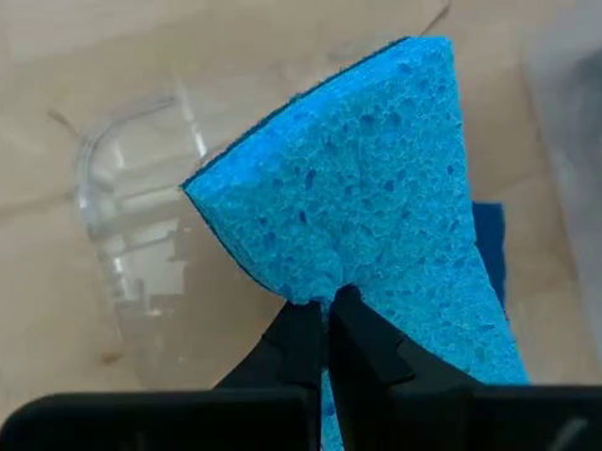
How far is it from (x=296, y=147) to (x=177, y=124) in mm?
77

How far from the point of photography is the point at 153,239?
14.1 centimetres

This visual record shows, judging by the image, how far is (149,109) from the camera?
0.143m

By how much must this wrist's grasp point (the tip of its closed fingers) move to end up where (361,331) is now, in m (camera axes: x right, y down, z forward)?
(0.008, 0.000, -0.032)

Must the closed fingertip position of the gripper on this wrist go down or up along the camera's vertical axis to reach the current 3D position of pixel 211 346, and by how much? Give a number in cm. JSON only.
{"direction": "down", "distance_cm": 2.3}

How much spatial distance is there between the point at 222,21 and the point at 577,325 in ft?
0.613

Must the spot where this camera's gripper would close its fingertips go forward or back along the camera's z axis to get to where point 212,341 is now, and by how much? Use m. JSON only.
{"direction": "forward", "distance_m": 0.034}

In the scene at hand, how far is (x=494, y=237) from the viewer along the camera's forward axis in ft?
0.535

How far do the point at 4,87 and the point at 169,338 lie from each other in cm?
10.4

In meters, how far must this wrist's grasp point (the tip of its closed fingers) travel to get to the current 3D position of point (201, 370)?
0.060

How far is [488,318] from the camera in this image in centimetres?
11.8

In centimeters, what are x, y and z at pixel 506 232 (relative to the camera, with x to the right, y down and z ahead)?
(8.4, 0.3, 17.0)

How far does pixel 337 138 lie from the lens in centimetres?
8.9

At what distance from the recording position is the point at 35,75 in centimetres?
13.5

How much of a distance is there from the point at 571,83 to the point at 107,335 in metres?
0.213

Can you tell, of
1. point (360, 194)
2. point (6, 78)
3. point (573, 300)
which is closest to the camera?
point (360, 194)

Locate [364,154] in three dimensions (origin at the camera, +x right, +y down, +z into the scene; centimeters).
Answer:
(1.4, -1.6, 9.2)

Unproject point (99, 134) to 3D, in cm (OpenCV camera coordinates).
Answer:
(-7.1, -3.2, 13.9)

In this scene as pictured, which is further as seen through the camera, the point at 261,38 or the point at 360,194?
the point at 261,38

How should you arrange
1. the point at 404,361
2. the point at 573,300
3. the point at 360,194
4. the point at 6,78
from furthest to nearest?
the point at 573,300
the point at 6,78
the point at 360,194
the point at 404,361

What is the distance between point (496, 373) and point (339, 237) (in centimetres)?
6.8

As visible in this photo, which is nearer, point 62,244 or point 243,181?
point 243,181

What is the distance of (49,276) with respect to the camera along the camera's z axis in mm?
133

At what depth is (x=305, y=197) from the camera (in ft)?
0.288

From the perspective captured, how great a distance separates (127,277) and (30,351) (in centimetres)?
3.9

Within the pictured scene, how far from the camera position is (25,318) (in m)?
0.130

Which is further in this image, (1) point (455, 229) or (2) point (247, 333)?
(2) point (247, 333)
